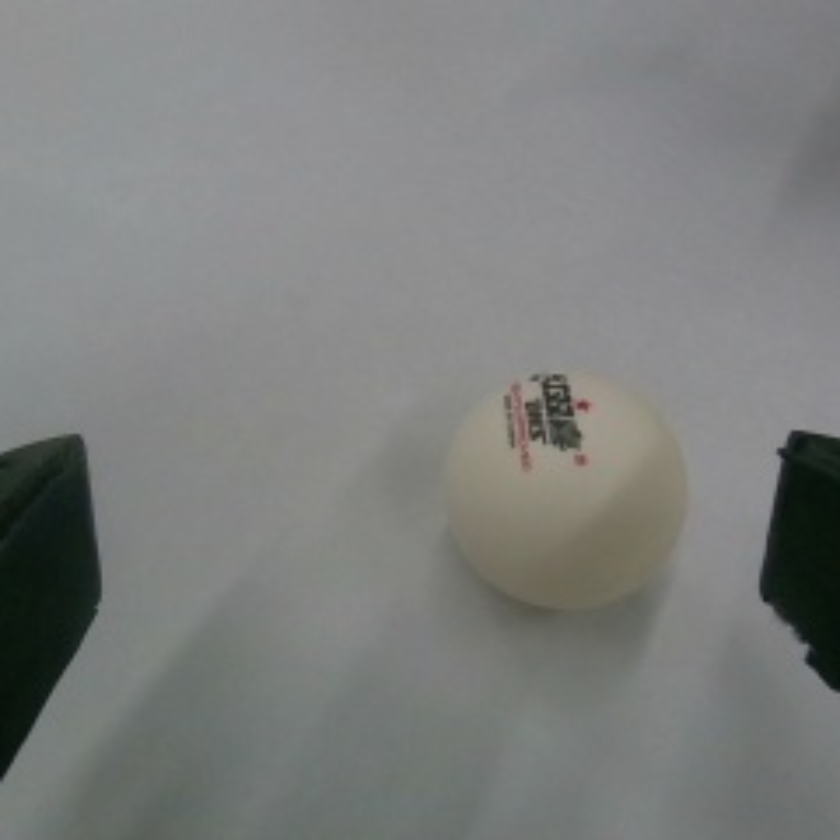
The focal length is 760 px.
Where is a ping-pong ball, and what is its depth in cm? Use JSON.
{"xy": [568, 481], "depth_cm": 11.2}
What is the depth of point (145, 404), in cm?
15.8
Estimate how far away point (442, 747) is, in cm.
12.0
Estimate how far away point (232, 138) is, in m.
0.227
